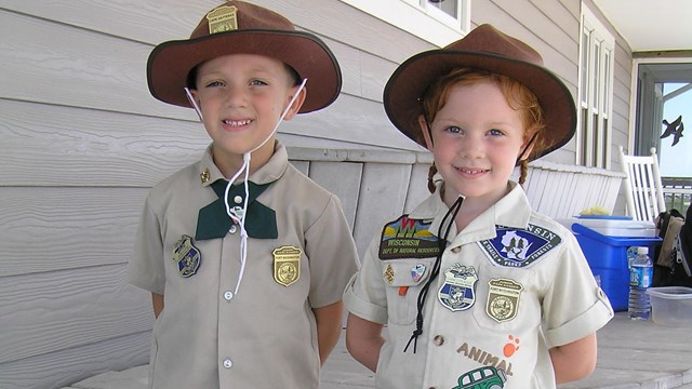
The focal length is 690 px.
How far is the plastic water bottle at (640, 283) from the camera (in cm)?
321.3
